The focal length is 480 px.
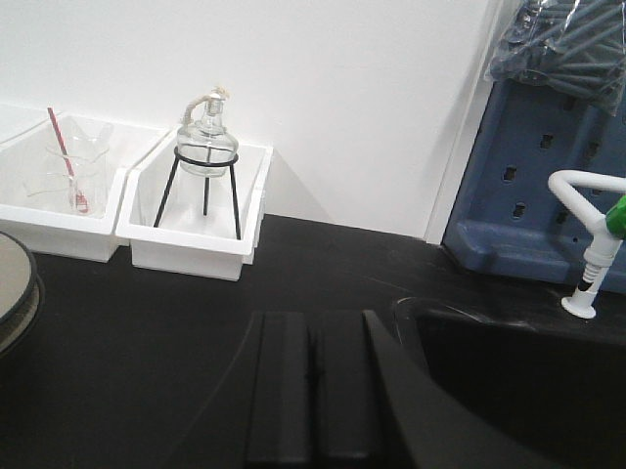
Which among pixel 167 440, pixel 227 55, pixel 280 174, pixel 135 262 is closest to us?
pixel 167 440

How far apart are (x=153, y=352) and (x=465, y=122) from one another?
20.64 inches

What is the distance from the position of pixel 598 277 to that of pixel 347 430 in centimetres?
49.9

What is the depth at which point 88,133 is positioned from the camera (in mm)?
720

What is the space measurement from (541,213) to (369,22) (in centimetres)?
39.0

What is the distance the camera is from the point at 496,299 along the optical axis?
67.0 cm

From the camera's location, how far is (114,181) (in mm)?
563

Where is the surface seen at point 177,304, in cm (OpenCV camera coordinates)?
(-15.1, 9.4, 54.3)

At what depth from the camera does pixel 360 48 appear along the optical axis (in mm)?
680

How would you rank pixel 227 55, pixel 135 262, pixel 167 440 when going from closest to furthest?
pixel 167 440 → pixel 135 262 → pixel 227 55

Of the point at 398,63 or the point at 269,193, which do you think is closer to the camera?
the point at 398,63

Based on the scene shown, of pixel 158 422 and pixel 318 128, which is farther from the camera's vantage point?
pixel 318 128

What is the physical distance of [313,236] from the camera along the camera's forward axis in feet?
2.441

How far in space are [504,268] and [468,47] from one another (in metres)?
0.315

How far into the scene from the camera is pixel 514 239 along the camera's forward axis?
738mm

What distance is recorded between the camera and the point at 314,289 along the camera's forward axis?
0.617 m

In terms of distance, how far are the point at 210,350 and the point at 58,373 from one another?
13.5 cm

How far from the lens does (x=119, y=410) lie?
409 millimetres

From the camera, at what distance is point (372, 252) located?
73.2cm

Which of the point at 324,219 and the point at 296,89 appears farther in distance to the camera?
the point at 324,219

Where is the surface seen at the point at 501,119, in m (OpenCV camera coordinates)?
(0.266, -0.143, 0.690)

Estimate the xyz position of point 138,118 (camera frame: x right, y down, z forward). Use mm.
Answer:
(-261, -153, 729)

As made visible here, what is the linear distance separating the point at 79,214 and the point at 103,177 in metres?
0.062
